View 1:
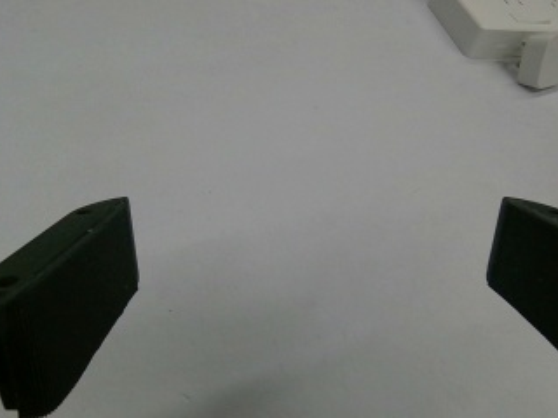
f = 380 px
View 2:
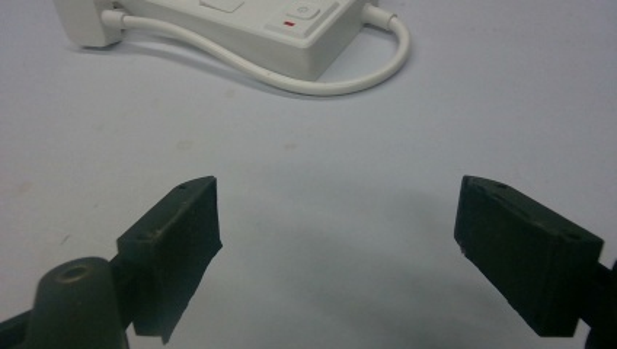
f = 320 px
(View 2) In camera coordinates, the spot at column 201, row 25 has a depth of 200mm.
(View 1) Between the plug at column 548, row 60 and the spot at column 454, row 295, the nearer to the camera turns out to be the spot at column 454, row 295.
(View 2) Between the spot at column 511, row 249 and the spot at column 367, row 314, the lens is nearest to the spot at column 511, row 249.
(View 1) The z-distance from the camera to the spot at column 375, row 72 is 260mm.
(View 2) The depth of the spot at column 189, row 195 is 82mm.
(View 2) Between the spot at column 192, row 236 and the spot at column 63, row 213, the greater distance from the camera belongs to the spot at column 63, row 213.
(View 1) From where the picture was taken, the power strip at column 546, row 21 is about 286mm away.
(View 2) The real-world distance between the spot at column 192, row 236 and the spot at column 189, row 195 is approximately 11mm.
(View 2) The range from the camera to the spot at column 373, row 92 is 175mm.
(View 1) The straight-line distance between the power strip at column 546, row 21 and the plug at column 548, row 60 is 57mm.
